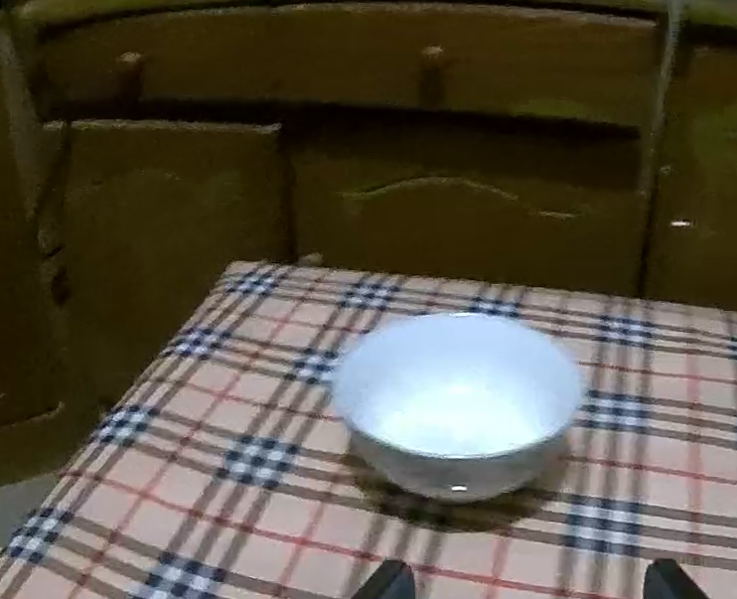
(1) What's the camera depth reading for the white bowl at x=457, y=406 (centimetres)? Reply in plain English.
Solution: The image puts the white bowl at x=457, y=406 at a depth of 42.3 cm.
(2) Along the viewing direction, how far away is the surface at x=694, y=356 (centimetres)? Reply in plain English.
Solution: From the look of it, the surface at x=694, y=356 is 49.9 cm from the camera.
(3) How much distance separates the camera from the surface at x=132, y=366 (centimetres)? Reply in plain English.
Solution: The estimated depth of the surface at x=132, y=366 from the camera is 103.4 cm.
(4) How far away from the viewer does the surface at x=708, y=329 sit (centimetres)? Reply in plain English.
Solution: From the look of it, the surface at x=708, y=329 is 53.4 cm from the camera.
(5) Give me the depth of the surface at x=140, y=64. Report lengths in centimetres. Reply in plain English.
Solution: The surface at x=140, y=64 is at a depth of 80.6 cm.
(6) Can you estimate how far the surface at x=640, y=180 is from the surface at x=629, y=448 (centimetres)? Reply in plain English.
Solution: The segment joining the surface at x=629, y=448 and the surface at x=640, y=180 has a length of 34.2 cm.
(7) Which is farther from the spot the photo was taken from, the surface at x=640, y=180 or the surface at x=629, y=448? Reply in plain English.
Solution: Of the surface at x=640, y=180 and the surface at x=629, y=448, the one farther from the camera is the surface at x=640, y=180.
(8) Report the depth value at the surface at x=310, y=87. Report lengths in centimetres. Reply in plain English.
Solution: The camera's distance to the surface at x=310, y=87 comes out to 73.4 cm.
